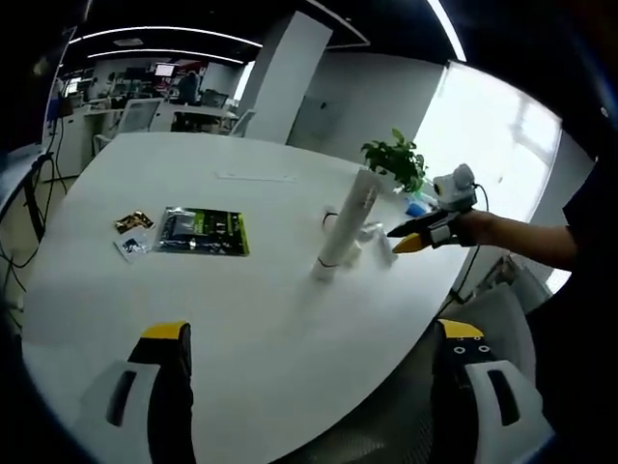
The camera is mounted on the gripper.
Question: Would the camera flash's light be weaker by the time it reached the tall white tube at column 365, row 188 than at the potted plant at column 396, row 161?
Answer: no

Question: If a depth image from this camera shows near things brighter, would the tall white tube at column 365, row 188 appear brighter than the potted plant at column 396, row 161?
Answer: yes

